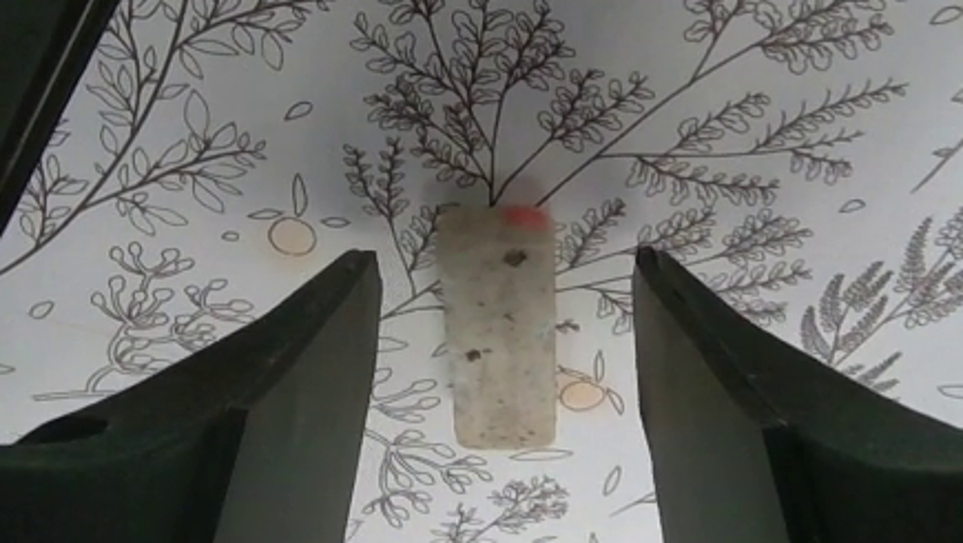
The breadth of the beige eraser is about 0.020m.
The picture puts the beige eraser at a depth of 0.157m.
